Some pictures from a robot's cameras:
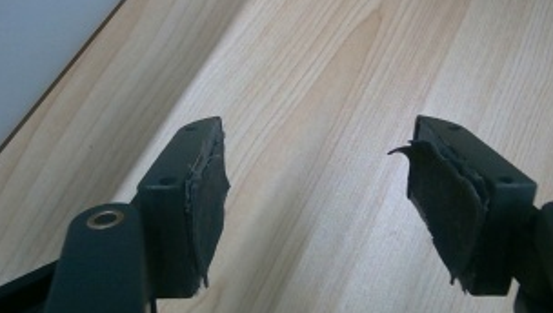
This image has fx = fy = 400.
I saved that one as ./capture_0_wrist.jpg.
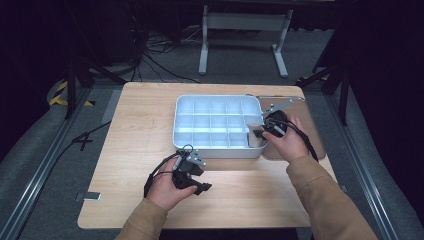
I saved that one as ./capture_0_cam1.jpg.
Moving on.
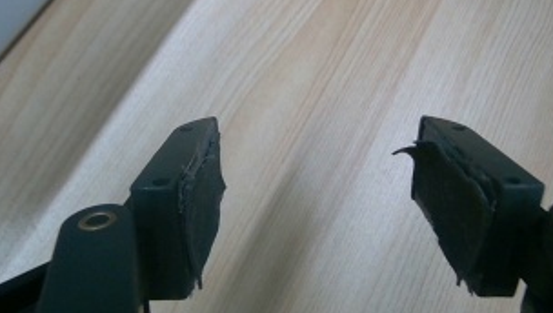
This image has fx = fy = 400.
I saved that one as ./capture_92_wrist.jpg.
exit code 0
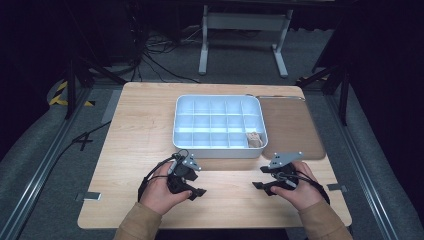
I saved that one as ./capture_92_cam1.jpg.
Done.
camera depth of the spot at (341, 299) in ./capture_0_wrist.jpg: 15 centimetres
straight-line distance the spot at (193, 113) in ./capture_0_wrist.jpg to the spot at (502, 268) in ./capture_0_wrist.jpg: 12 centimetres
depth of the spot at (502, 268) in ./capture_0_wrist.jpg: 7 centimetres
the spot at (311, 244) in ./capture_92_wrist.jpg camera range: 15 centimetres
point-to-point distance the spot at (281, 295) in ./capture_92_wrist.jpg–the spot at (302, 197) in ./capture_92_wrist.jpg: 4 centimetres
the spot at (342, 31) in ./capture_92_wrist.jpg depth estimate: 17 centimetres
